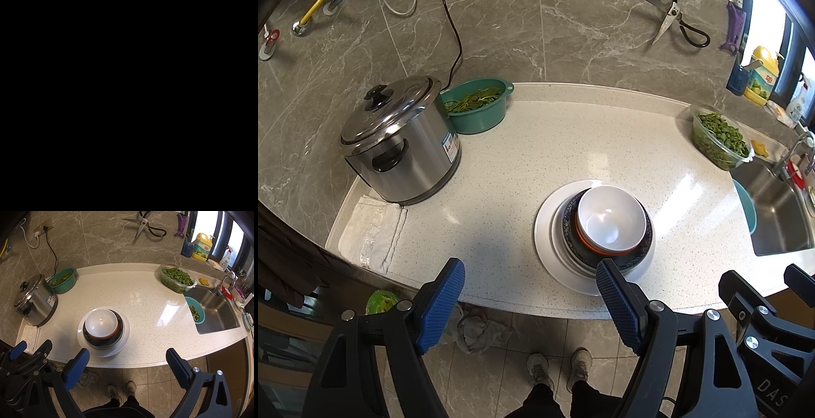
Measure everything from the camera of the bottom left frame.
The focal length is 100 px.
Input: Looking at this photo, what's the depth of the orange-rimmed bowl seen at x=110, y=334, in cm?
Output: About 31.2 cm.
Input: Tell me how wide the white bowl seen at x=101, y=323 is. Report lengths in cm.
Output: Approximately 11.6 cm.
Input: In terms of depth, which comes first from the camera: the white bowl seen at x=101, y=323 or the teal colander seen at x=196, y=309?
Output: The nearer one is the white bowl.
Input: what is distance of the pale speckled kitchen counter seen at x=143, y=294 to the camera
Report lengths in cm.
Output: Looks like 51.1 cm.
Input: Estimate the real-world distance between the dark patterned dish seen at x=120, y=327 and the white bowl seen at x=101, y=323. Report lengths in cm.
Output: The distance is about 7.6 cm.
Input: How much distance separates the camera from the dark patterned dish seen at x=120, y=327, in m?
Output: About 0.346 m.
